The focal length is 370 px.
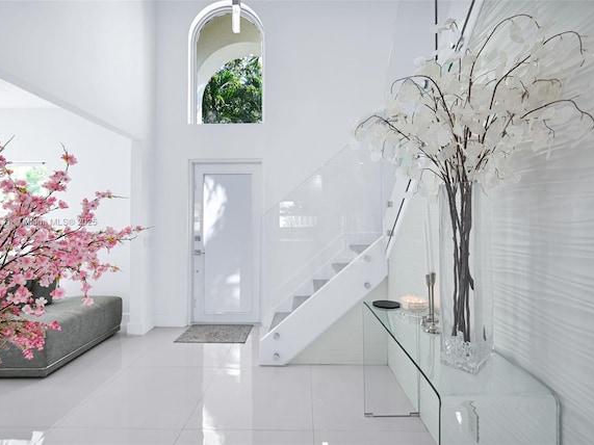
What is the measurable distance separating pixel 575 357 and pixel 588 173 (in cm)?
51

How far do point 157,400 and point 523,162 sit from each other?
2754 mm

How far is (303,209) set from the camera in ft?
11.8

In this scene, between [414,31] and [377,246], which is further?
[377,246]

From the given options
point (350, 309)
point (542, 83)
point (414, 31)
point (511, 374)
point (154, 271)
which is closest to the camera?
point (542, 83)

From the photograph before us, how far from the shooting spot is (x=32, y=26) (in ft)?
8.83

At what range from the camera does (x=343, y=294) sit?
3315mm

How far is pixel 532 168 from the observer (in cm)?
125

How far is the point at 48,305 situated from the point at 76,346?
2.72 ft

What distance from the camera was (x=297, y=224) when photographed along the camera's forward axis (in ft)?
11.9

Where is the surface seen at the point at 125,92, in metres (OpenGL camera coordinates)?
(-1.93, 1.46, -4.16)

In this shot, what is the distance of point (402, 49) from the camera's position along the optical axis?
281 centimetres

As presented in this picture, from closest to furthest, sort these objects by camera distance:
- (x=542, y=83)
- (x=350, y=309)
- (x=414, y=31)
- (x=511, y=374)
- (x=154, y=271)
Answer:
(x=542, y=83)
(x=511, y=374)
(x=414, y=31)
(x=350, y=309)
(x=154, y=271)

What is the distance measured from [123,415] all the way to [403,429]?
6.04ft

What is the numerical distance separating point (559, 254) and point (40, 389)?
3.56m

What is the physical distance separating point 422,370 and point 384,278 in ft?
6.94

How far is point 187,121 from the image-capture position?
16.4 feet

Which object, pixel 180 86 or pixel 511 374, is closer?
pixel 511 374

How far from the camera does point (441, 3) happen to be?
83.3 inches

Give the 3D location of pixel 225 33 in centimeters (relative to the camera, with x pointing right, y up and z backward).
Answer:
(-103, 271, -532)

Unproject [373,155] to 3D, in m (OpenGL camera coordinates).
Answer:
(0.26, 0.22, -1.24)

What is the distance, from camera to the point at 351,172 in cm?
346

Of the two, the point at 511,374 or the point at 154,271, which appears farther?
the point at 154,271
